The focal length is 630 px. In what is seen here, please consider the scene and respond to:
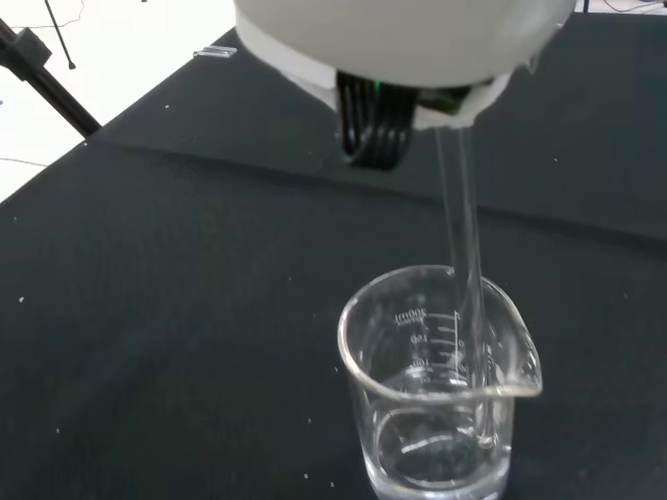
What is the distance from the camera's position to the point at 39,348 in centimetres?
38.8

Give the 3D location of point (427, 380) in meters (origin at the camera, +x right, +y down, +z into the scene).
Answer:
(0.041, 0.058, 0.283)

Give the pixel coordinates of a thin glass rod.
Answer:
[459, 234]

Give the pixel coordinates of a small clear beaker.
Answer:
(438, 391)

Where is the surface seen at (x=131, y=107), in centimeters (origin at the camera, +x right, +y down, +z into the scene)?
(-19.6, -13.7, 61.3)

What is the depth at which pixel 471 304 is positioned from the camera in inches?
10.00

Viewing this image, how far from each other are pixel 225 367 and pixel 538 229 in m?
0.213

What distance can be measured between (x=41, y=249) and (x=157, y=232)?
0.085 m

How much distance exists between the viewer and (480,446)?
273 millimetres

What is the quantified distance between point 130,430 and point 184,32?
2.489m

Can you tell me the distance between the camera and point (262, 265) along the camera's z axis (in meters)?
0.418

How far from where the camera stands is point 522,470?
0.290 m

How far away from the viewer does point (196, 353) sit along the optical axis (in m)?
0.368

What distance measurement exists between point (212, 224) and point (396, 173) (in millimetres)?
141

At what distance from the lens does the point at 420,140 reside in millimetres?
505

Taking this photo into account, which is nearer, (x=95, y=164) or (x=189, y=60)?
(x=95, y=164)

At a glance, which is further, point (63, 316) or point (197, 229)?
point (197, 229)

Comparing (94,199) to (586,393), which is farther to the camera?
(94,199)

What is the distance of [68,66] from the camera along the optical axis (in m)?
2.476
